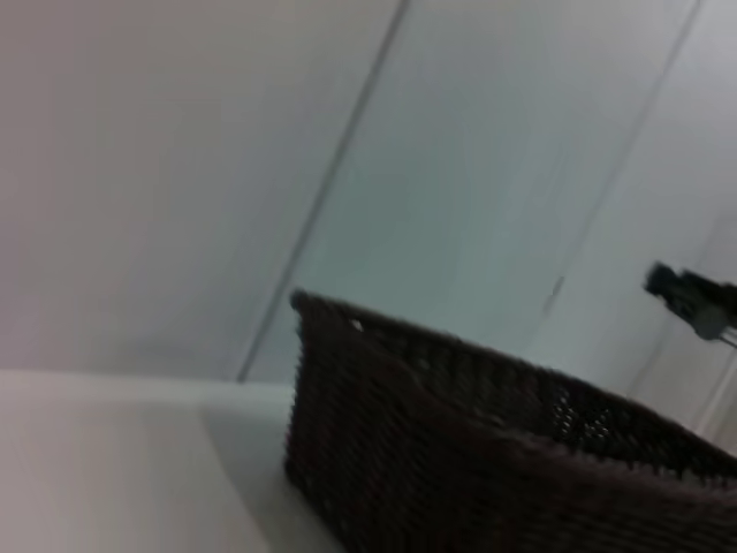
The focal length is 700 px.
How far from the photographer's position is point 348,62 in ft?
1.47

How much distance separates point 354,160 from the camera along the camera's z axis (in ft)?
1.58

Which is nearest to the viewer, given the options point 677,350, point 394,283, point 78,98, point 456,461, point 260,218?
point 456,461

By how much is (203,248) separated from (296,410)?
120mm

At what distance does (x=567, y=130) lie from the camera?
2.053 feet

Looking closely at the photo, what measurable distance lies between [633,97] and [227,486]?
1.745 feet

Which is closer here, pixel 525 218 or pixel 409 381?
pixel 409 381

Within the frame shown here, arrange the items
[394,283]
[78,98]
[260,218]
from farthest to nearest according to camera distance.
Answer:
[394,283] > [260,218] > [78,98]

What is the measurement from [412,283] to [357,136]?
15.0 centimetres

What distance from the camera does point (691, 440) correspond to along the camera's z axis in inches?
19.52

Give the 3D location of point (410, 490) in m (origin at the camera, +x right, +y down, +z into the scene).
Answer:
(0.022, 0.091, 0.305)

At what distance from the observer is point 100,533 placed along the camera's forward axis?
280 millimetres

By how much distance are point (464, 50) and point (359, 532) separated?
1.122ft

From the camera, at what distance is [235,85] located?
0.40 metres

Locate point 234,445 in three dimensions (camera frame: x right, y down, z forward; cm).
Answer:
(-7.3, 9.5, 40.4)

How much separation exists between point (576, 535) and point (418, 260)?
0.29m

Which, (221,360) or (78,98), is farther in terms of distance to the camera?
(221,360)

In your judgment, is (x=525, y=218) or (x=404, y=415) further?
(x=525, y=218)

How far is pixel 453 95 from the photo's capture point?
0.52 m

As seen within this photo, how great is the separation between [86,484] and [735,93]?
0.79 metres

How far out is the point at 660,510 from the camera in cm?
32.3

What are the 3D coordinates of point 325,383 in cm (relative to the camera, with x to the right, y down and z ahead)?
(-1.8, 5.3, 35.6)

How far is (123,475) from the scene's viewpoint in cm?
32.8
